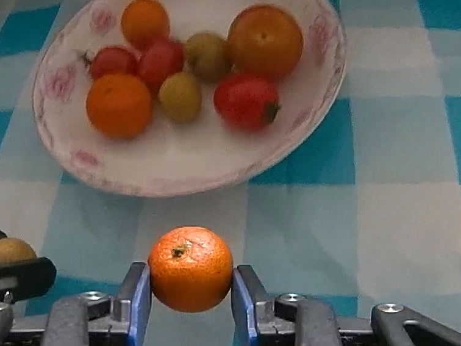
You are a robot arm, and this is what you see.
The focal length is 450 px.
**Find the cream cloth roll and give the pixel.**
I don't see the cream cloth roll anywhere in the frame.

